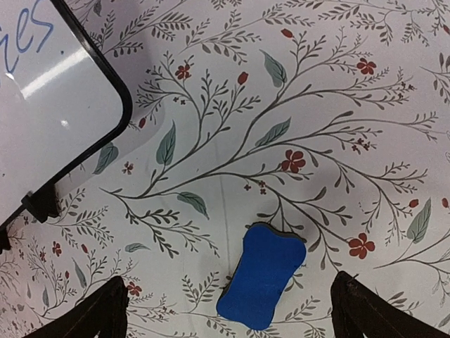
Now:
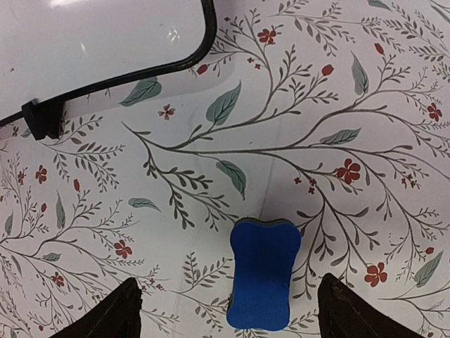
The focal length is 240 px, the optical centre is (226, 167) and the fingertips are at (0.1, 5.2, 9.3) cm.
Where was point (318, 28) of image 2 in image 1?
[224, 43]
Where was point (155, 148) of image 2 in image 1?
[129, 201]
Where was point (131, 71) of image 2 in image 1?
[86, 148]
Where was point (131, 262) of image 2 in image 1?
[143, 297]
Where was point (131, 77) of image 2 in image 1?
[89, 152]
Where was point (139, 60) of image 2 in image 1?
[88, 138]
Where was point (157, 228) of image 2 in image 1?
[153, 264]
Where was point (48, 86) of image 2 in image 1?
[34, 179]
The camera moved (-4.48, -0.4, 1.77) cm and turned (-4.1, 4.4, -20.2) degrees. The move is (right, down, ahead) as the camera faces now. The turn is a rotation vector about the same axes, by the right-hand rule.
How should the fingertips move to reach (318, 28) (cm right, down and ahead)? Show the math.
Same point in image 1: (224, 43)
Lens distortion: too large to triangulate
Depth ~ 14.4 cm
Right of the camera ~ 6.6 cm
Down from the camera ~ -10.0 cm
Offset = (right, down, depth) - fingertips = (6.6, -10.0, 14.4) - (0.1, 5.2, 9.3) = (6.5, -15.2, 5.1) cm
Would closing now pinch that exact spot? no
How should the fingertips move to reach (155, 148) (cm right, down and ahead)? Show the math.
Same point in image 1: (129, 201)
Lens distortion: too large to triangulate
Depth ~ 15.5 cm
Right of the camera = (x - centre x) * depth / focal length = (155 - 226) * 15.5 / 240 = -4.6 cm
Down from the camera = (y - centre y) * depth / focal length = (148 - 167) * 15.5 / 240 = -1.2 cm
Offset = (right, down, depth) - fingertips = (-4.6, -1.2, 15.5) - (0.1, 5.2, 9.3) = (-4.7, -6.4, 6.2) cm
Would closing now pinch that exact spot? no
